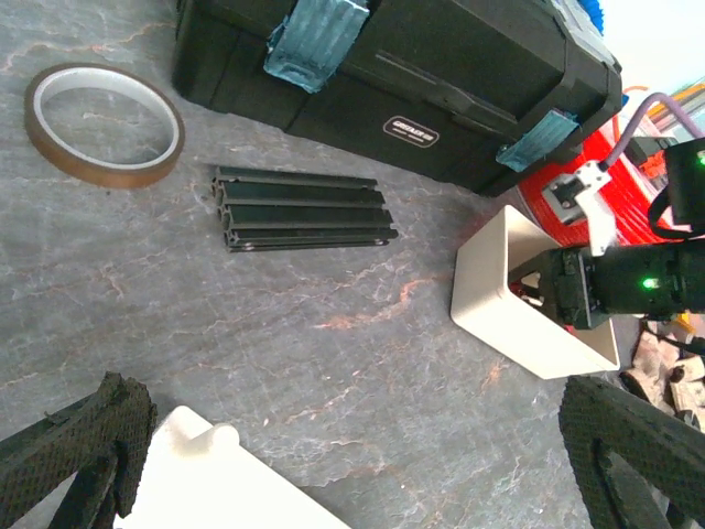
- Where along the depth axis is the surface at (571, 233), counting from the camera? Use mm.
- 565 mm
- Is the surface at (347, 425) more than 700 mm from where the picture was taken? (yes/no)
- no
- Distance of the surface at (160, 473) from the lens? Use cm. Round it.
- 21 cm
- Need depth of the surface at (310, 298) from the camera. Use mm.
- 322 mm
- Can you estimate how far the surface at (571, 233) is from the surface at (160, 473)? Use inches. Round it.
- 21 in
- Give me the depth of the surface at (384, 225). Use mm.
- 381 mm
